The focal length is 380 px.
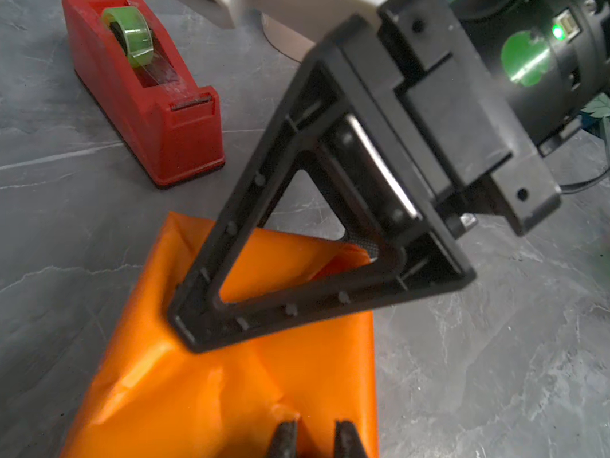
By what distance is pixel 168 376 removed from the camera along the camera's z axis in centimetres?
10.7

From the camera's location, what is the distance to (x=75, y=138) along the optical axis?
1.021 ft

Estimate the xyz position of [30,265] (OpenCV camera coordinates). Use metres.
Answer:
(-0.171, 0.021, 0.246)

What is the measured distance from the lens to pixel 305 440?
9.7 cm

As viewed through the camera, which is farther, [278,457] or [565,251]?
[565,251]

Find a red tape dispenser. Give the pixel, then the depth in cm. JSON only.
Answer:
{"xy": [141, 85], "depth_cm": 29.0}

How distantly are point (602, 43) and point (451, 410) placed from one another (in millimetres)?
220

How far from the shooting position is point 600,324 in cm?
33.2

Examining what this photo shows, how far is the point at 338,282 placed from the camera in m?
0.102

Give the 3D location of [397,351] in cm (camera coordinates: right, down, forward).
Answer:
(6.6, 8.2, 27.2)

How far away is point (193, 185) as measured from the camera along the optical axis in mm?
312

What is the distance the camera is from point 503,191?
92 millimetres

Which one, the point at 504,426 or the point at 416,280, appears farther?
the point at 504,426

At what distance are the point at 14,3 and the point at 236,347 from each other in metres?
0.454

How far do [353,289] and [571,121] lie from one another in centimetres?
10.0

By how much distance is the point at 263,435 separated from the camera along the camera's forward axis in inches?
3.95

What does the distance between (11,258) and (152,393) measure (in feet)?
0.664
